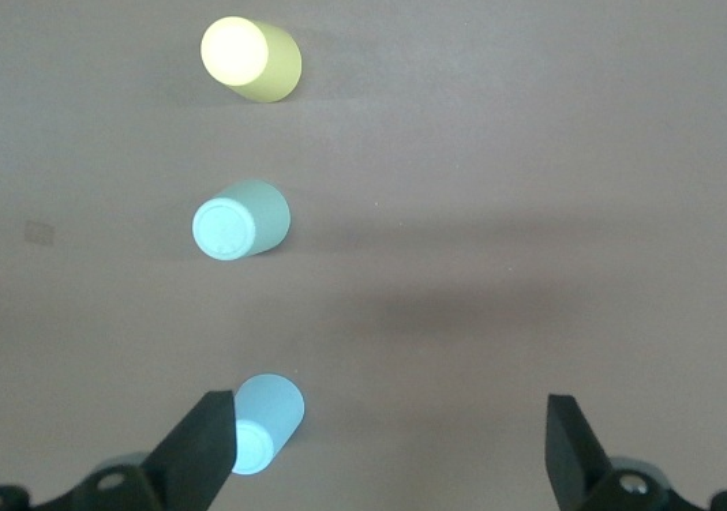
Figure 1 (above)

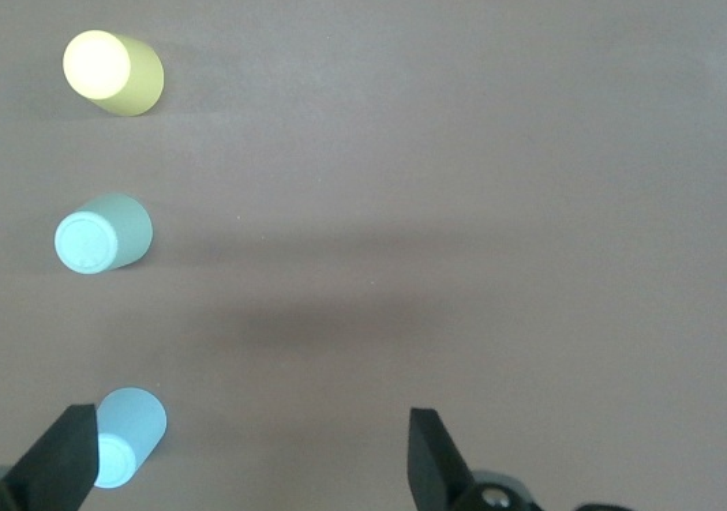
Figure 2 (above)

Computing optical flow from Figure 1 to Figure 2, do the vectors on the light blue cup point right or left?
Left
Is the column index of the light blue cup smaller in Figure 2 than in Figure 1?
Yes
